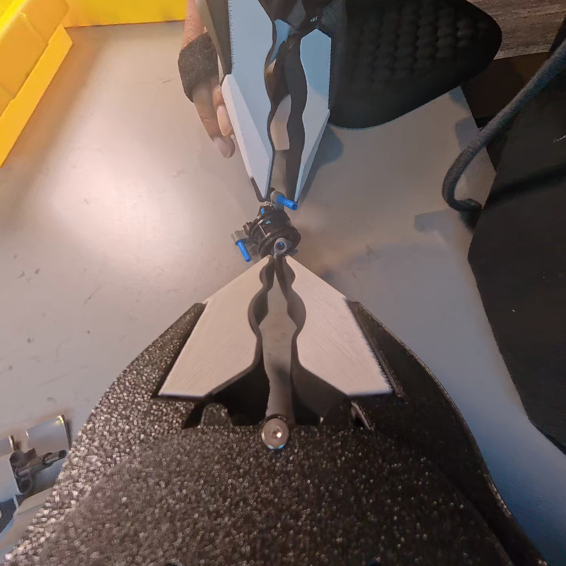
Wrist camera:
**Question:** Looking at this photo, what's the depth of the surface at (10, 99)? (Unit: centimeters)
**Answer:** 21.2 centimeters

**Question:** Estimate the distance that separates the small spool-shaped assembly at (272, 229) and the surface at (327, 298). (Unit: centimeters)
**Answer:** 6.7 centimeters

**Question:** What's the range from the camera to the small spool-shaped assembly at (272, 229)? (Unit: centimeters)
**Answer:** 14.8 centimeters

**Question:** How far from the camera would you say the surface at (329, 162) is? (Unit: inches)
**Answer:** 7.8 inches

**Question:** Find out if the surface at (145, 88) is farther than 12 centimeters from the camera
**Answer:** yes

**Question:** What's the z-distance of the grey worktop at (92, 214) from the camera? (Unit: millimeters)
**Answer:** 200 millimeters

